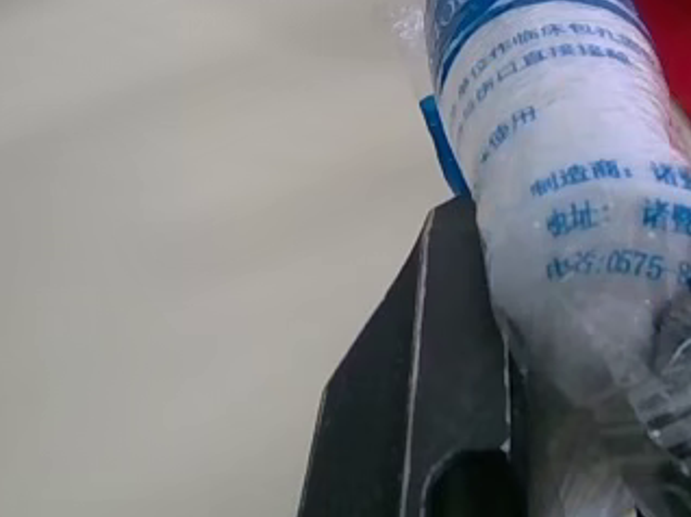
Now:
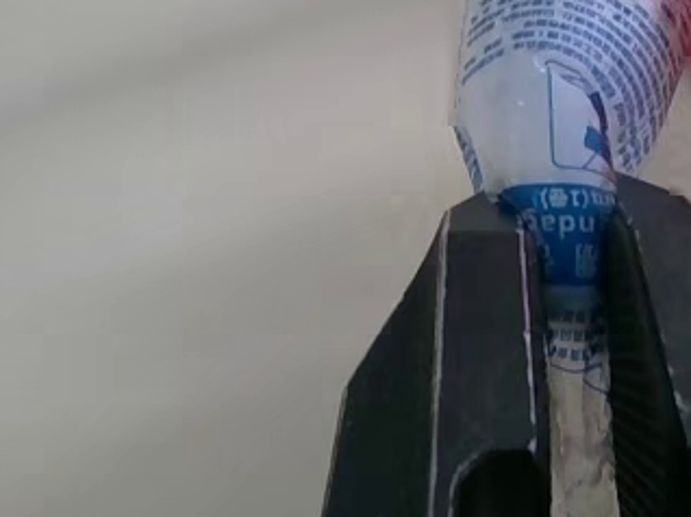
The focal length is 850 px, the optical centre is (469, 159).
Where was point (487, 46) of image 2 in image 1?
moved
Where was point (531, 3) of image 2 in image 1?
moved
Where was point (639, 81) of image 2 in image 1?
moved
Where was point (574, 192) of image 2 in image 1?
moved
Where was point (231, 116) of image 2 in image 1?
[299, 331]
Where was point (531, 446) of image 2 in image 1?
on the gripper
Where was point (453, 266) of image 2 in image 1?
on the gripper
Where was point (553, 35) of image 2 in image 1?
moved
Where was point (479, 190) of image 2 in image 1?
on the gripper
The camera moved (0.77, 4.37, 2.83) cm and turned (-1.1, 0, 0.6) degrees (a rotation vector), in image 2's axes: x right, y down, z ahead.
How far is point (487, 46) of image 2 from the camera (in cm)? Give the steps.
Match in image 1: it moved, so can't triangulate
Depth by eye ≈ 9.5 cm
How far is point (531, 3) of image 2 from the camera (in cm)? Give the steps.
Match in image 1: it moved, so can't triangulate
Depth by eye ≈ 9.5 cm
